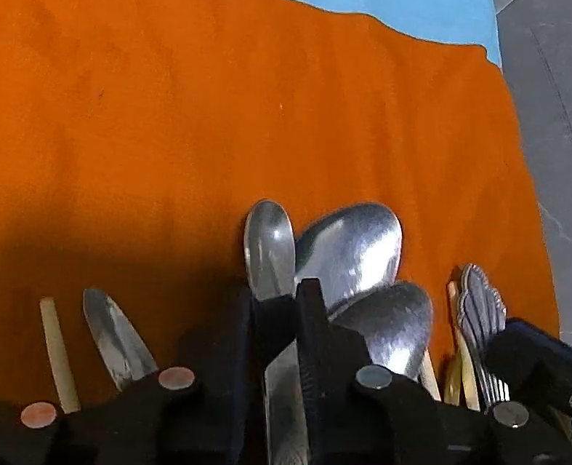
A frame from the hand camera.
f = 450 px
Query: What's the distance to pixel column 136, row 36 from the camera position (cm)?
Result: Estimated at 13 centimetres.
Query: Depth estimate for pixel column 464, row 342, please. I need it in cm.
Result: About 15 centimetres.
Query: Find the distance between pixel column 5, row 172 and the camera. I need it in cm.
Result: Roughly 10 centimetres.
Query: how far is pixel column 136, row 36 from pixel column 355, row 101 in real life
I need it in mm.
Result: Estimated: 84 millimetres.
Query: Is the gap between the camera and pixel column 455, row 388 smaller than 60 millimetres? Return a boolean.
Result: false
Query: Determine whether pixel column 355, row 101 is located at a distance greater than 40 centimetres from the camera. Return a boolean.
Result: false
